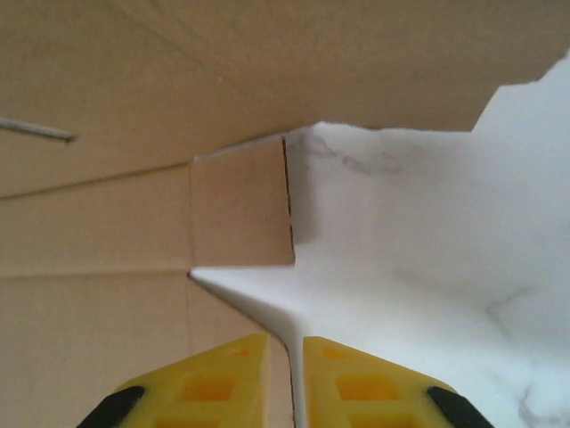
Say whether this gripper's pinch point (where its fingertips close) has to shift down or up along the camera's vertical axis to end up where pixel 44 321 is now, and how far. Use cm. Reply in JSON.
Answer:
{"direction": "down", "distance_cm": 1.9}

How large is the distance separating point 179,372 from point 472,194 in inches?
3.77

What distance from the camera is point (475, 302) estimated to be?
0.351 feet

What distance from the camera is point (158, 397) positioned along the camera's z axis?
0.060 meters

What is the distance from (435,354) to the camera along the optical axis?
11.1 centimetres

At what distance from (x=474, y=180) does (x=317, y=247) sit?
5.5 cm

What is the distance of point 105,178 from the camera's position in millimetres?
166

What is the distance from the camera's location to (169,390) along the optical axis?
6.2 cm

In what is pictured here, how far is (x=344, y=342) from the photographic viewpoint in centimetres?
12.3

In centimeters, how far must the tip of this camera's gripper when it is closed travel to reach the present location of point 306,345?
1.3

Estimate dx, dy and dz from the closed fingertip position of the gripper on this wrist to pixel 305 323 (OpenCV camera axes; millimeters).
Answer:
(7, 3, 35)

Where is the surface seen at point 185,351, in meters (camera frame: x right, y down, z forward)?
(-0.042, 0.057, 0.148)

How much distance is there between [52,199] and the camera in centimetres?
18.4

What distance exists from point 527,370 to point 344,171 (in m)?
0.082

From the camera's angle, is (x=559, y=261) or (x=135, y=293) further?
(x=135, y=293)

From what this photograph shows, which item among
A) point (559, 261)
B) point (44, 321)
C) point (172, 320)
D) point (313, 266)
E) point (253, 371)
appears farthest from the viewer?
point (44, 321)

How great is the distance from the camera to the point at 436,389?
63 mm

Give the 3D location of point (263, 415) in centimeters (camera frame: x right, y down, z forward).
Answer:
(-0.4, 4.1, 7.2)

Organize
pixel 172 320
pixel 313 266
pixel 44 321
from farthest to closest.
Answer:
pixel 44 321 > pixel 172 320 > pixel 313 266

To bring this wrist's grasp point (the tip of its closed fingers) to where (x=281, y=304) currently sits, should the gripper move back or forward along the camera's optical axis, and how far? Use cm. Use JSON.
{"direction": "forward", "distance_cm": 3.9}

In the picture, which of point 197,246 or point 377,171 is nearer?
point 377,171

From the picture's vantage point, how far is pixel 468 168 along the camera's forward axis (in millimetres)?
109

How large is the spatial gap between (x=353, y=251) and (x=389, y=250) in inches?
0.48

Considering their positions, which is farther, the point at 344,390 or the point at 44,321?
the point at 44,321

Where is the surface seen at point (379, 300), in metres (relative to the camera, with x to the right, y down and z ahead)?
(0.032, 0.028, 0.118)

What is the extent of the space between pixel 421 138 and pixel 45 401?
0.218m

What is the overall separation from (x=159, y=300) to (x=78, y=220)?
0.209ft
